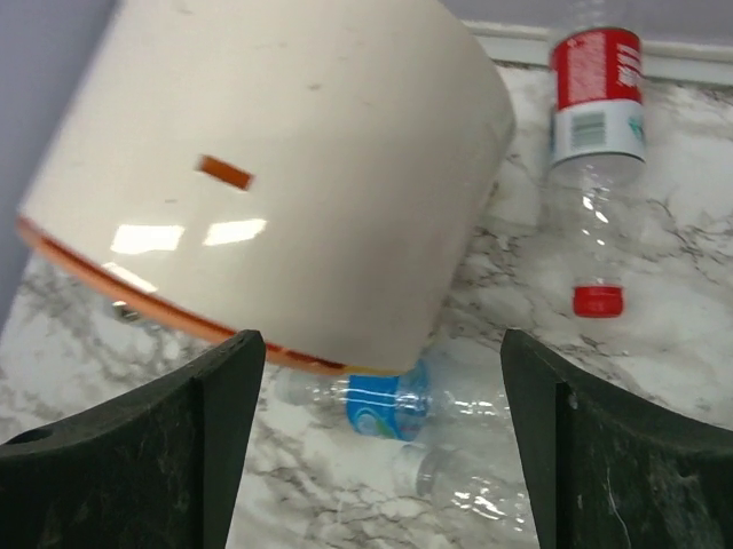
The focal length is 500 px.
Question: In a horizontally flipped copy of this photo, is the white cap at (407, 463) to the left or right of the bottle at (596, 46)?
Answer: right

Question: If the white cap at (407, 463) were exchanged with the bottle at (596, 46), would the white cap at (407, 463) have to travel leftward in the camera's view?
Answer: no

